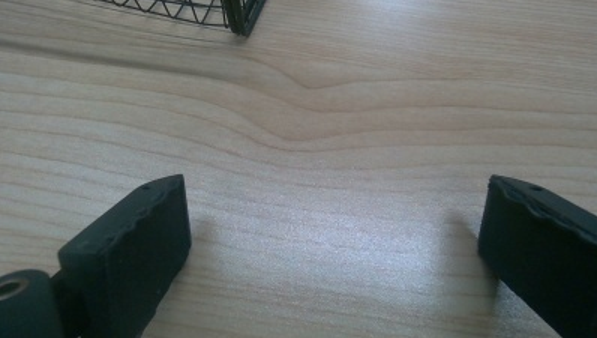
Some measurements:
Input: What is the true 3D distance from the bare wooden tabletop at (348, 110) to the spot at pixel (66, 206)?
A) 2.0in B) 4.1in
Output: B
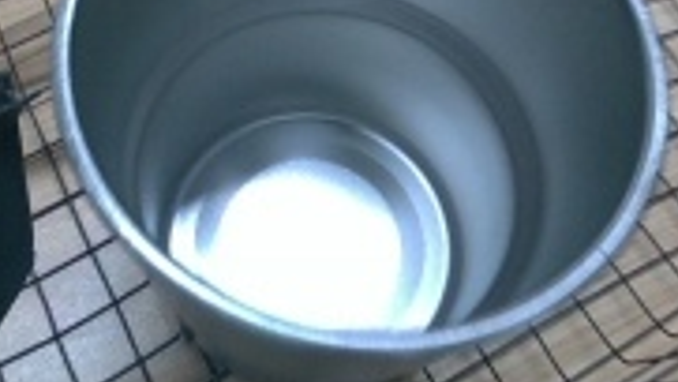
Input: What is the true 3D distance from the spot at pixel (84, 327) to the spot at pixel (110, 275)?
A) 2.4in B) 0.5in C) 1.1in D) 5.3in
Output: B
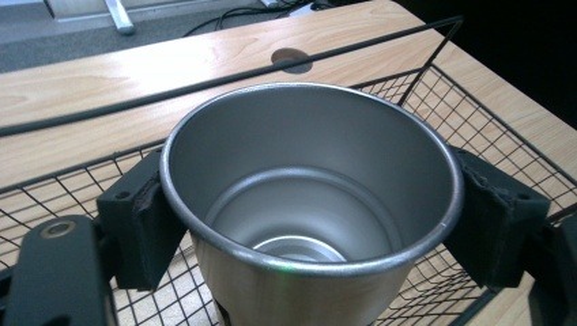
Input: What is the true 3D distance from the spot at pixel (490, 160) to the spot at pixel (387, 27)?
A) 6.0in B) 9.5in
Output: B
